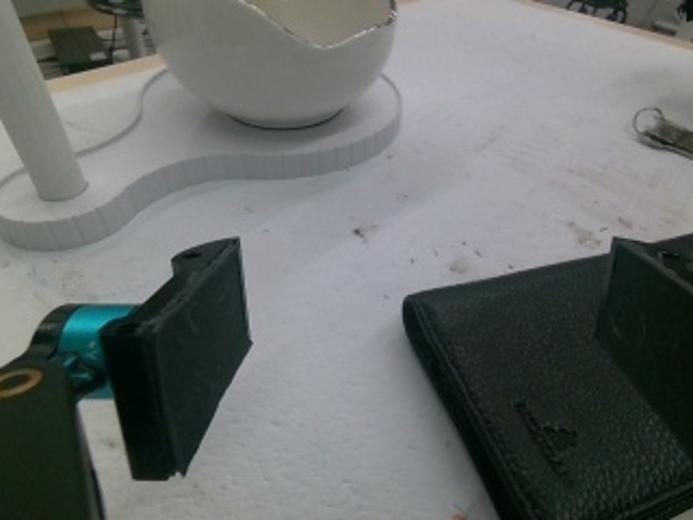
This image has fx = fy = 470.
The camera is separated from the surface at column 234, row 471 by 14.3 centimetres.
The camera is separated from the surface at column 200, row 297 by 8.4 centimetres.
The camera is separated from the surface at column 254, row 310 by 19.1 centimetres.
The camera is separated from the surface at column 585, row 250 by 22.5 centimetres.
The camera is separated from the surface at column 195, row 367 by 8.2 centimetres.
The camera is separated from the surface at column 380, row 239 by 22.6 centimetres.
